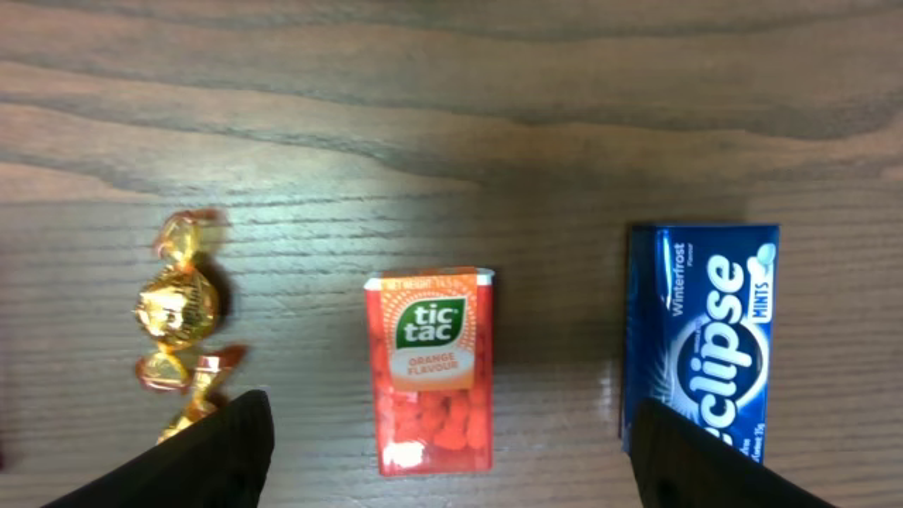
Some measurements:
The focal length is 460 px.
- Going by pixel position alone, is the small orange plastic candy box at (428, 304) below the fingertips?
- No.
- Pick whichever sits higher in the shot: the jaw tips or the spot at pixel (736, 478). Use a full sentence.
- The jaw tips are higher in the shot.
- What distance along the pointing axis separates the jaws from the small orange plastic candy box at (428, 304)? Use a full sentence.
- In the gripper's forward direction, the gap from the tips to the small orange plastic candy box measures 4 cm.
